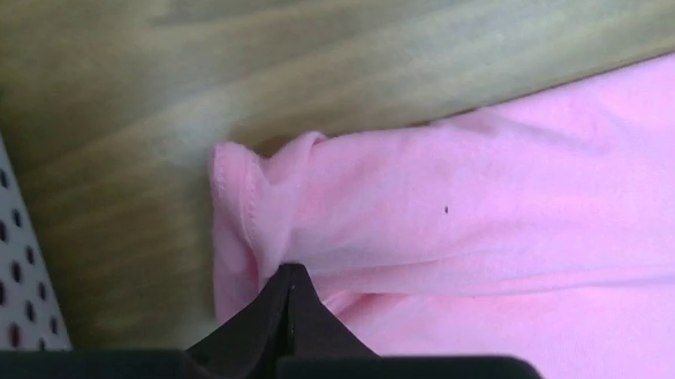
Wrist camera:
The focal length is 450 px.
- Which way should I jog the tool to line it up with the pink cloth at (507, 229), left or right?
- right
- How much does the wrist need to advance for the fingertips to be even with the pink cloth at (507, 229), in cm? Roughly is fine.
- about 1 cm
